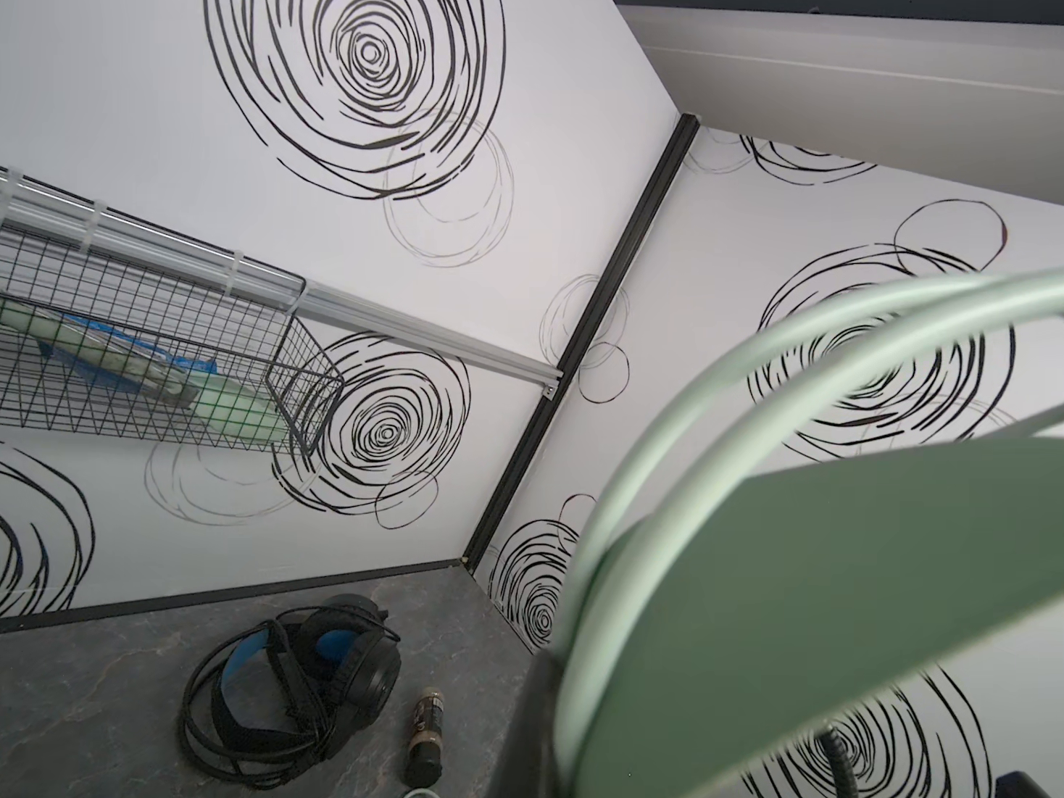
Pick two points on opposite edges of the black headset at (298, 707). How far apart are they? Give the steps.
Real size ≈ 17.6 cm
Edges: (254, 627), (327, 758)
Apparent size = √((327 − 254)² + (758 − 627)²) = 150 px
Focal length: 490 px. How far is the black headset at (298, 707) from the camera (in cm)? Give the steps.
Depth = focal length × real size ÷ apparent size = 490 × 17.6 ÷ 150 = 57.5 cm
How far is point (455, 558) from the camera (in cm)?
103.7
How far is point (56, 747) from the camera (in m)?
0.44
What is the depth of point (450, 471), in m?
0.92
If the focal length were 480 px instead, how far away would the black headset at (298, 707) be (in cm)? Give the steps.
Depth = focal length × real size ÷ apparent size = 480 × 17.6 ÷ 150 = 56.3 cm
